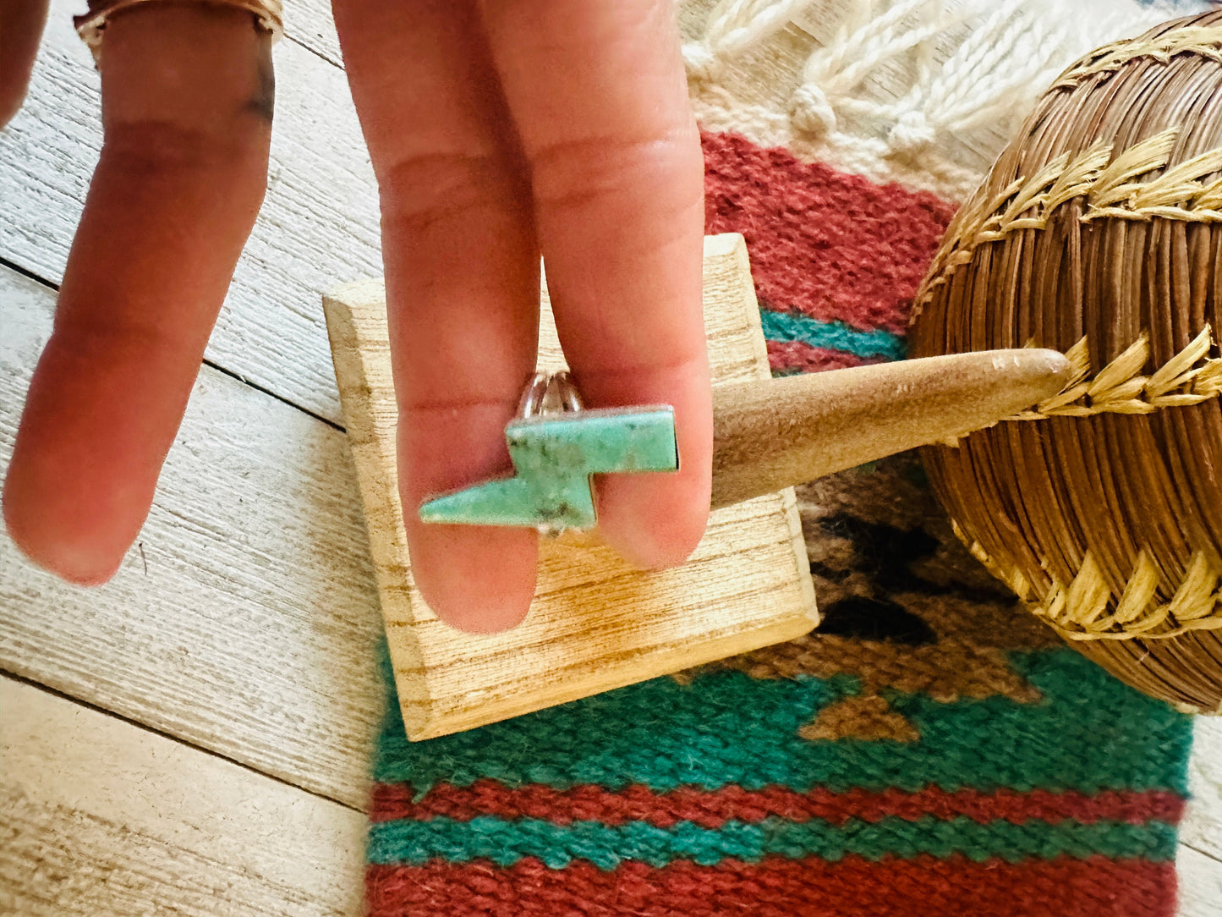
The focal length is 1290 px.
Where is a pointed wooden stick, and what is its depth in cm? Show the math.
Position in the image: (867, 414)
Endpoints: (715, 452), (1067, 365)
Size in the image = √((1067 − 715)² + (452 − 365)²) = 363 px
Physical size ≈ 4.8 cm
Distance from the camera = focal length × physical size ÷ size in the image = 1290 × 4.8 ÷ 363 = 17.1 cm
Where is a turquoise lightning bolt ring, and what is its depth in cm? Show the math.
Position in the image: (560, 461)
Endpoints: (423, 519), (672, 408)
Size in the image = √((672 − 423)² + (519 − 408)²) = 273 px
Physical size ≈ 3.1 cm
Distance from the camera = focal length × physical size ÷ size in the image = 1290 × 3.1 ÷ 273 = 14.6 cm
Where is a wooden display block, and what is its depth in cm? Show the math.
Position in the image: (573, 568)
Endpoints: (372, 535), (808, 568)
Size in the image = √((808 − 372)² + (568 − 535)²) = 437 px
Physical size ≈ 7.0 cm
Distance from the camera = focal length × physical size ÷ size in the image = 1290 × 7.0 ÷ 437 = 20.7 cm
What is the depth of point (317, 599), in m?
0.223
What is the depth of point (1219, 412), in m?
0.173
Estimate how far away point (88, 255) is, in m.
0.160
